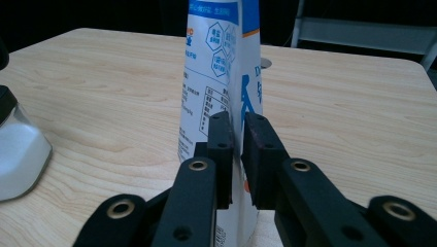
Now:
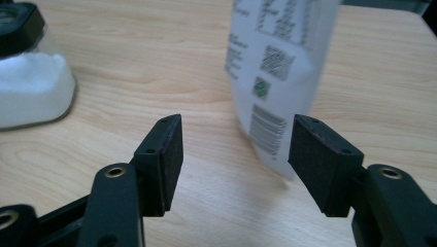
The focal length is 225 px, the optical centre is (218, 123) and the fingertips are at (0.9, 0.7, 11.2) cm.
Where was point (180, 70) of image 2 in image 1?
[155, 136]
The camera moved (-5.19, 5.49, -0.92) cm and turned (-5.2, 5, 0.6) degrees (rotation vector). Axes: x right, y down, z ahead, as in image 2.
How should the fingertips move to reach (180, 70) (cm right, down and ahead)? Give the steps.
In image 1: (155, 136)
Lens distortion: small
Corrected for the turn = (155, 136) rotated by (5.2, -5, -0.6) degrees = (133, 116)
Disparity in x = 133 - 180 = -47 px
Pixels from centre = 133 - 218 = -85 px
Depth = (focal length * move right - pixels from centre * move ahead) / disparity = (225 * (-5.19) - (-85) * (-0.92)) / (-47) = (-1167.75 - 78.2) / (-47) = -1245.95 / (-47) = 26.5 cm
Right of the camera = (x - centre x) * depth / focal length = (180 - 218) * 26.5 / 225 = -4.5 cm
Down from the camera = (y - centre y) * depth / focal length = (70 - 123) * 26.5 / 225 = -6.2 cm
Offset = (right, down, depth) - fingertips = (-4.5, -6.2, 26.5) - (0.9, 0.7, 11.2) = (-5.4, -6.9, 15.3) cm
Between the fingers? no
